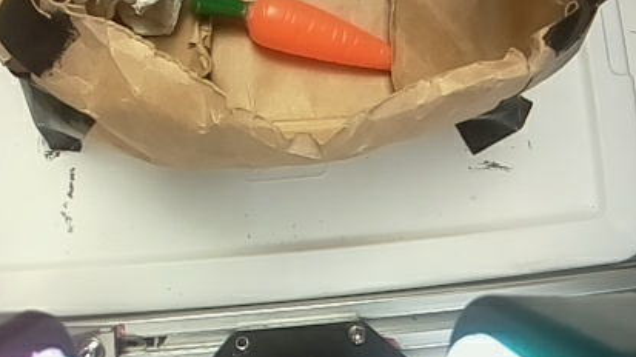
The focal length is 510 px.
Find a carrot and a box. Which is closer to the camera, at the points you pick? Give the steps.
Carrot: pixel (316, 31), depth ≈ 26.5 cm
Box: pixel (162, 120), depth ≈ 16.6 cm
Comparison: 16.6 < 26.5
Answer: box
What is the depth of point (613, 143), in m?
0.28
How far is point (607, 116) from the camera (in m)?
0.28
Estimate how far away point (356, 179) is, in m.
0.28
